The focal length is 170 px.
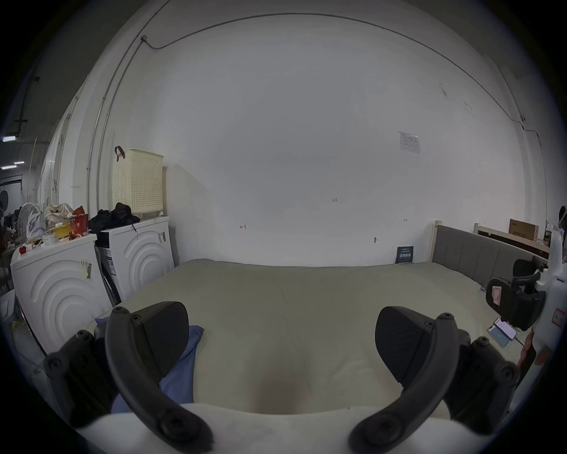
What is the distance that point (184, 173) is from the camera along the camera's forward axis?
114.2 centimetres

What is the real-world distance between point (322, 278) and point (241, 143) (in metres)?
1.056

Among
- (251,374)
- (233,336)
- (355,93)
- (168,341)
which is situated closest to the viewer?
(168,341)

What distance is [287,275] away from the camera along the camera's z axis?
0.994 metres

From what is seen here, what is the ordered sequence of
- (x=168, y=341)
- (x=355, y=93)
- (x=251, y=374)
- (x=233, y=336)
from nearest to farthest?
(x=168, y=341) → (x=251, y=374) → (x=233, y=336) → (x=355, y=93)

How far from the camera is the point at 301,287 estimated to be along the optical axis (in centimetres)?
84.9

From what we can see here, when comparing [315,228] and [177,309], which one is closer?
[177,309]

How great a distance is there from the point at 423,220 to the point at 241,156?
1523 mm

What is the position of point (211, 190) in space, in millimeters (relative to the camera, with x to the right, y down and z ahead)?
(-537, -278, 1152)

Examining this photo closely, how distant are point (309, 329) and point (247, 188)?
0.950 meters

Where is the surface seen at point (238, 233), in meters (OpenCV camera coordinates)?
(-0.332, 0.040, 1.190)

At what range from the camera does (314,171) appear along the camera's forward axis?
1.085m

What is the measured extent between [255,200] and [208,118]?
31.01 inches

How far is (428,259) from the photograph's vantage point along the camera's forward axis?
3.623 feet

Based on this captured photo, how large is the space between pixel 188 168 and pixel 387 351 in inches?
56.81

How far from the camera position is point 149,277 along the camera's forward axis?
83.9 centimetres

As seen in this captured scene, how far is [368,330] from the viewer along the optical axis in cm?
48.8

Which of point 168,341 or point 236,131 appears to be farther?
point 236,131

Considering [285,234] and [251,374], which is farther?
[285,234]

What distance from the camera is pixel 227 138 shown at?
1076 mm

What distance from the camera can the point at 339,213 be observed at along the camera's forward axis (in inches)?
44.09

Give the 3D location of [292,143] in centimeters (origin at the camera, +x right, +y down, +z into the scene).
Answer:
(5.6, -57.8, 105.8)

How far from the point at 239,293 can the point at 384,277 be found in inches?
33.59
